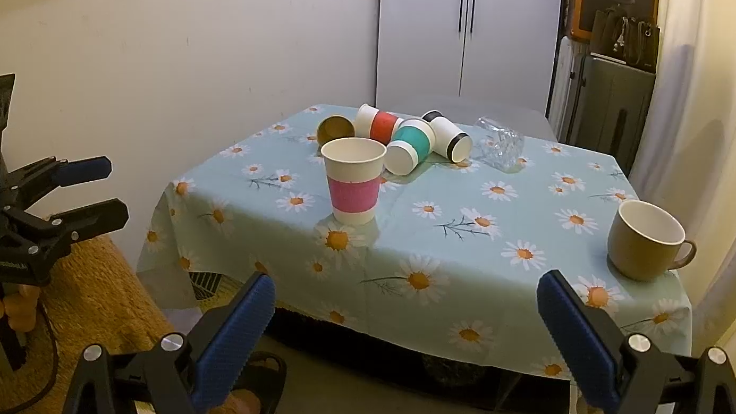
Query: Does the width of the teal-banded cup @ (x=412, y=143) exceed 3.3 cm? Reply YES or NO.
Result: YES
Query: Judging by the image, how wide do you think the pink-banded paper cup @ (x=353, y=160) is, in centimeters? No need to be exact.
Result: That'd be about 6 cm.
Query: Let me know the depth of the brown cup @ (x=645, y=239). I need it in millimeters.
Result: 279 mm from the camera.
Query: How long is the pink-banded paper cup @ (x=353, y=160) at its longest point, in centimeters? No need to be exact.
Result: About 11 cm, I think.
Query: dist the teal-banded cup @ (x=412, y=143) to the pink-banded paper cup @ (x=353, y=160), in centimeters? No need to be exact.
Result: ~16 cm
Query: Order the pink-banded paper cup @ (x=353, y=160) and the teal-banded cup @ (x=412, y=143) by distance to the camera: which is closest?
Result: The pink-banded paper cup, it seems.
